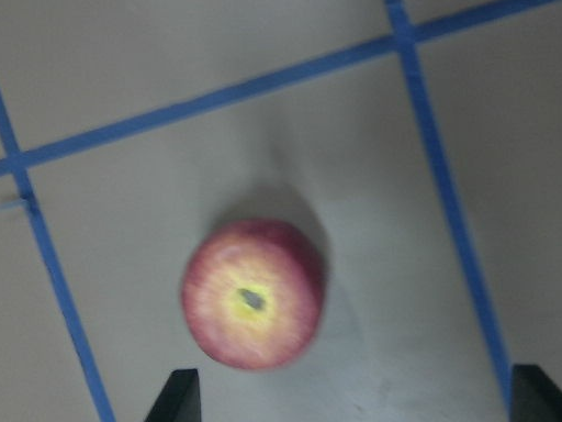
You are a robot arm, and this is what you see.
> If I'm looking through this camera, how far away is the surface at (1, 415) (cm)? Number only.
34.1
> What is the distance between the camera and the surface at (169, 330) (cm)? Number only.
31.6
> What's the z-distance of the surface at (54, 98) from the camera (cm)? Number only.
30.5
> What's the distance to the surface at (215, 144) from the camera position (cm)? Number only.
29.5
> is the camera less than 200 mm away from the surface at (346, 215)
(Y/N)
N
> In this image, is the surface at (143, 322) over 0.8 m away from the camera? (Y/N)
N
